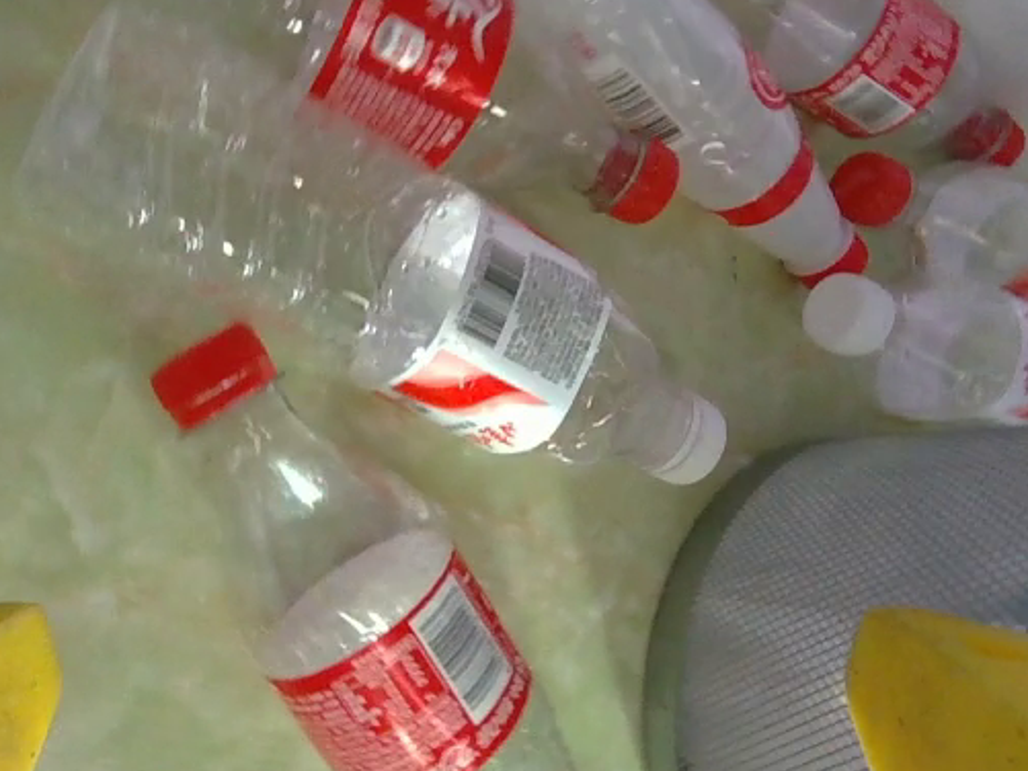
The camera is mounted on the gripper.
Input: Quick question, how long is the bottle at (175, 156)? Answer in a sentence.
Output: It's about 22.4 cm long.
